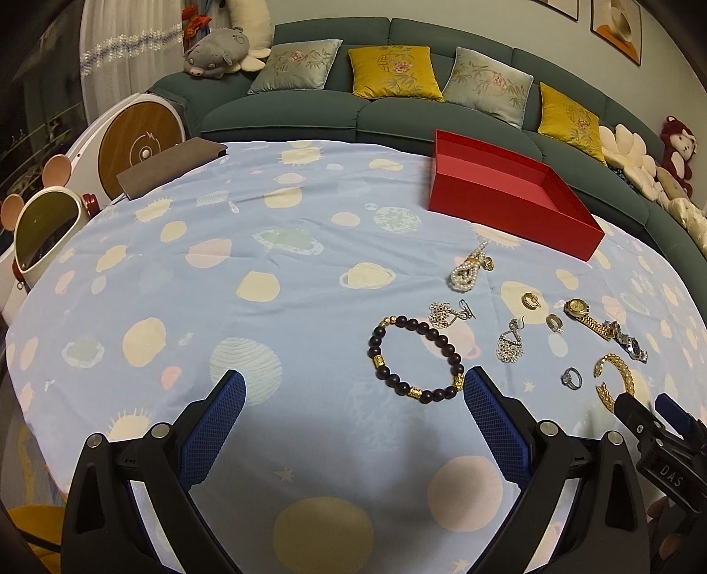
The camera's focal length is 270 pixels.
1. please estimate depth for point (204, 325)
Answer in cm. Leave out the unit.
18.0
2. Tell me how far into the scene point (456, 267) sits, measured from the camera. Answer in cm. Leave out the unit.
22.3
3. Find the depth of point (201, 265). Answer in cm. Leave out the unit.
22.1
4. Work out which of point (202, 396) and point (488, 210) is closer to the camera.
point (202, 396)
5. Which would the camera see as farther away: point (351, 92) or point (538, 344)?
point (351, 92)
